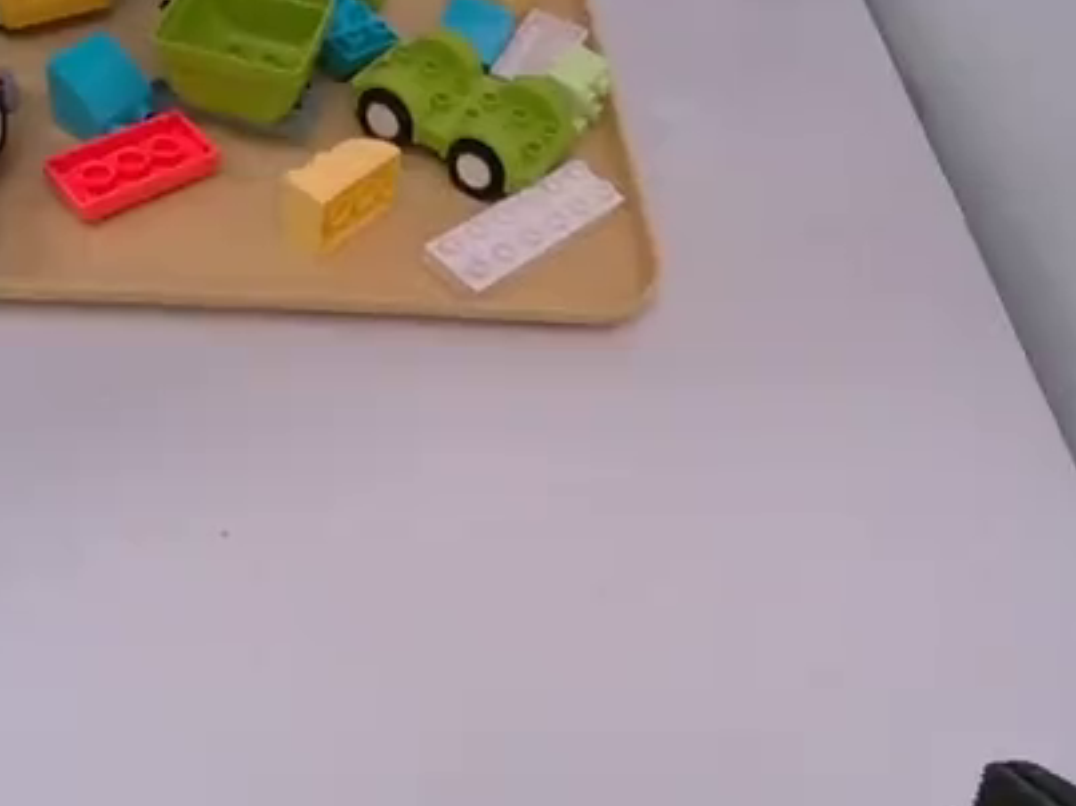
Q: With image x growing to the right, if the target is the blue block @ column 97, row 86 and the gripper is at the green car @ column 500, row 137, is the error (target x minus gripper x) negative or positive?
A: Negative.
Q: Tap the green car on its side farthest from the blue block @ column 97, row 86. Does it scoot right or left as the camera sees it?
A: Left.
